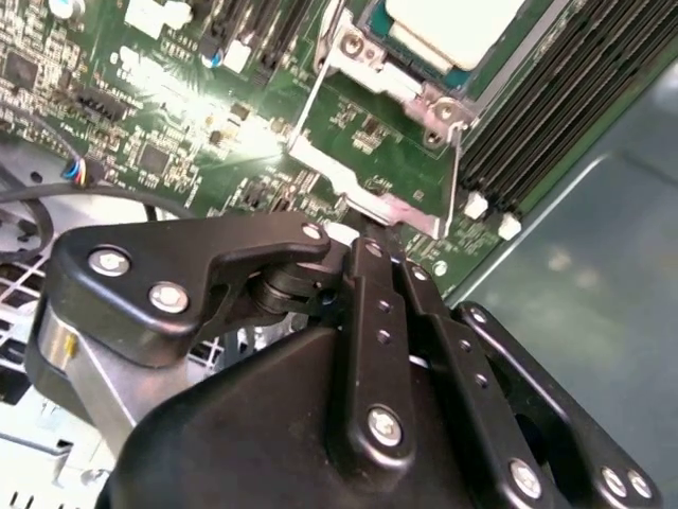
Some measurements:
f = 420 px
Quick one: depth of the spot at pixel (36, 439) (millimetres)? 163
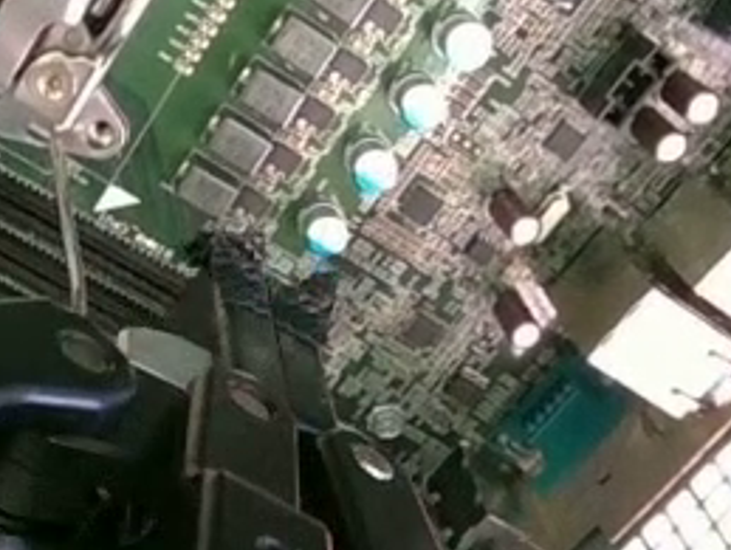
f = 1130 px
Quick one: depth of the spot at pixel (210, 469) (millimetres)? 101
